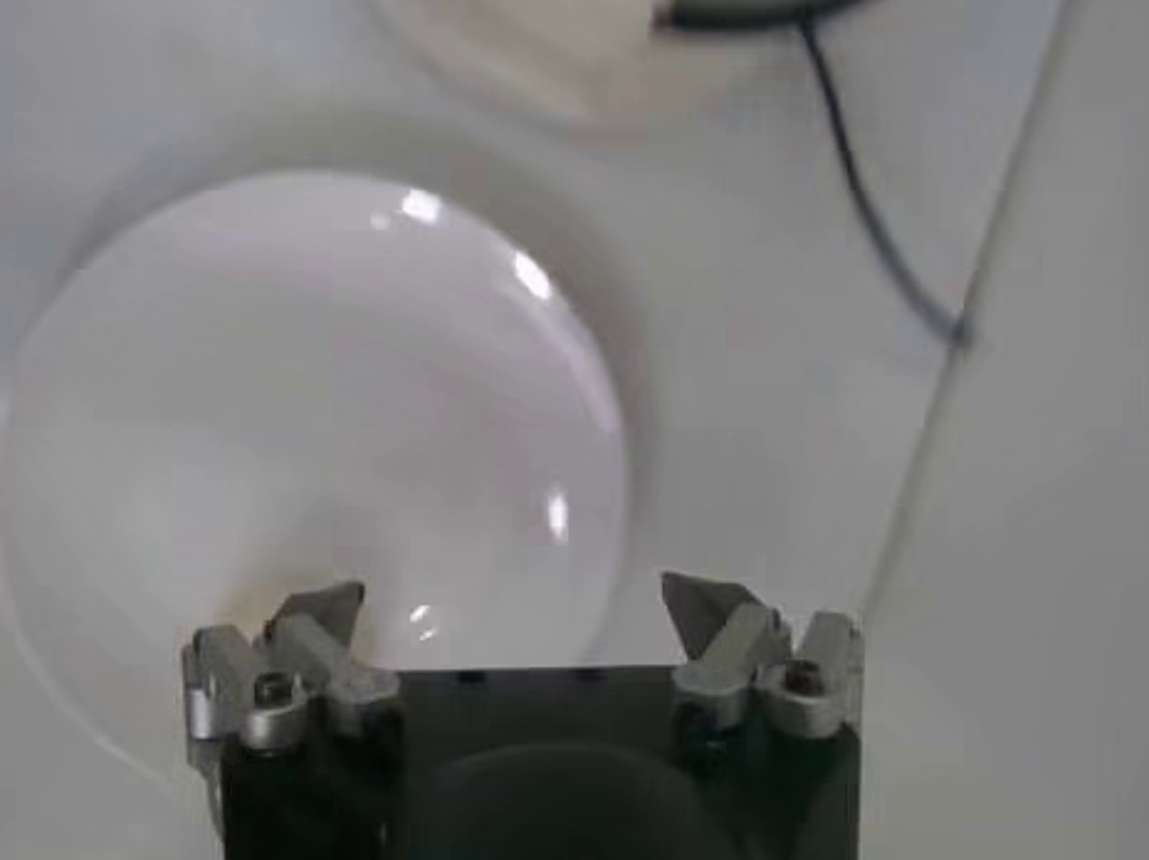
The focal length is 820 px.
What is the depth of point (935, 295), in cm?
51.0
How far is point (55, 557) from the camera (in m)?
0.400
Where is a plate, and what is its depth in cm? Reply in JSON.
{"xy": [317, 408], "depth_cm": 43.0}
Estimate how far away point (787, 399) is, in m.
0.490
